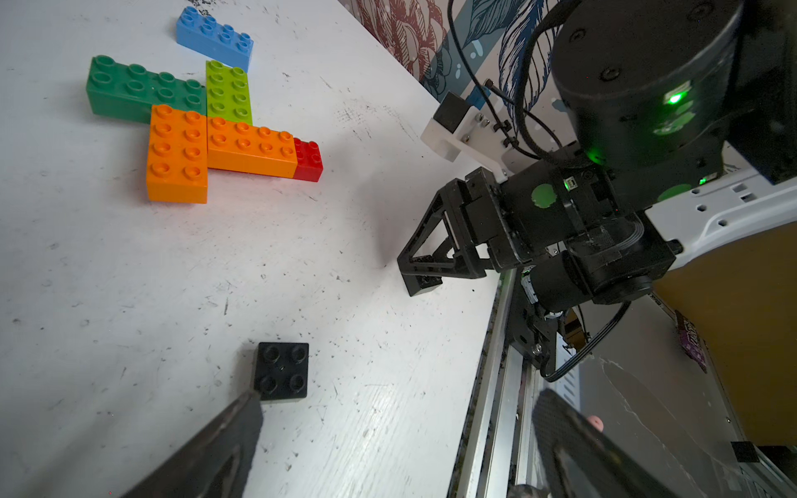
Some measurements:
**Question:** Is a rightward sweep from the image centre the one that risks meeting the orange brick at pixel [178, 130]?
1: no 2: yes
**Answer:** 1

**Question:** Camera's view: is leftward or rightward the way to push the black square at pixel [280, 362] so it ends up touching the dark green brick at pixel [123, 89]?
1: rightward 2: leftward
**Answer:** 2

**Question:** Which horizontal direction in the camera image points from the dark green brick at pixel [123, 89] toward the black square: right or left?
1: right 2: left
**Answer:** 1

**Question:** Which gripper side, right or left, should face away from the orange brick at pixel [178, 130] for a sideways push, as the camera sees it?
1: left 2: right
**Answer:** 2

